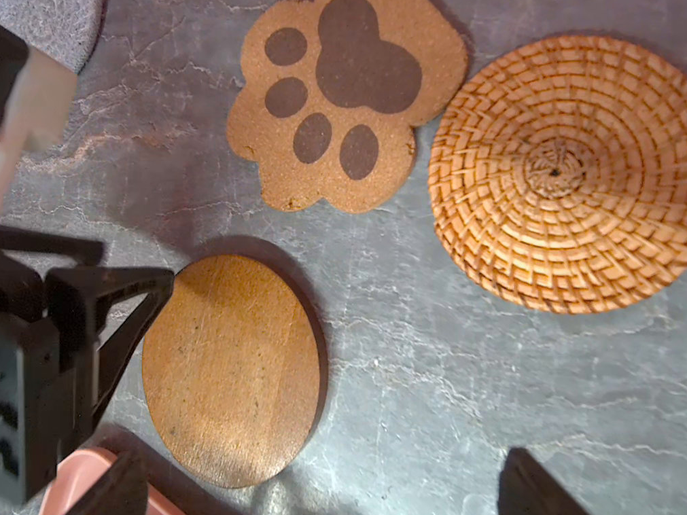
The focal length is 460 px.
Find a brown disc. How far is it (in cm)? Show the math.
Position in the image: (230, 371)
Opposite edges: (185, 469), (288, 273)
Size in the image = √((288 - 185)² + (469 - 273)²) = 221 px
Real size ≈ 11.4 cm
Depth = focal length × real size / size in the image = 460 × 11.4 / 221 = 23.7 cm
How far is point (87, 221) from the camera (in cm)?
29.9
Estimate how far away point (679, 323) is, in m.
0.172
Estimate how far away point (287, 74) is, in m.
0.241
